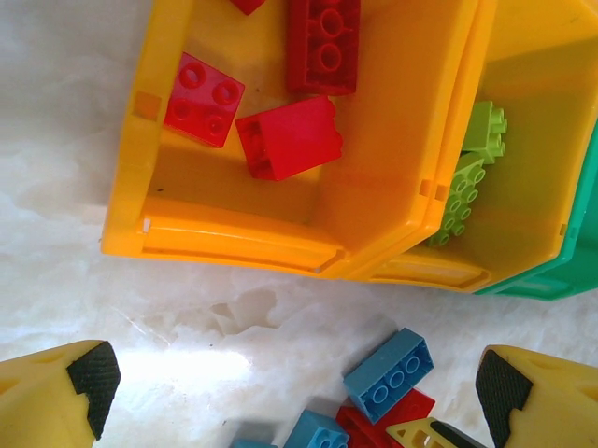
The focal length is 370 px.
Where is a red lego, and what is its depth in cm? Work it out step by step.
Pixel: (206, 95)
Edges: (190, 134), (214, 69)
Size in the image = sqrt((214 - 190)**2 + (134 - 69)**2) = 69 px
Physical size ~ 3.1 cm
Distance from the camera = focal length * physical size / size in the image = 370 * 3.1 / 69 = 16.6 cm
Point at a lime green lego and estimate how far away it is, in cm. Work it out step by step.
Pixel: (487, 128)
Edges: (482, 155), (494, 107)
Size in the image = sqrt((494 - 482)**2 + (155 - 107)**2) = 49 px
Physical size ~ 3.1 cm
Distance from the camera = focal length * physical size / size in the image = 370 * 3.1 / 49 = 23.4 cm
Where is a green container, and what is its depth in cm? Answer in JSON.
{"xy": [570, 274], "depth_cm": 30.9}
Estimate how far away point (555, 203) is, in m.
0.217
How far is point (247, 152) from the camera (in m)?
0.194
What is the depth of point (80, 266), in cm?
17.2
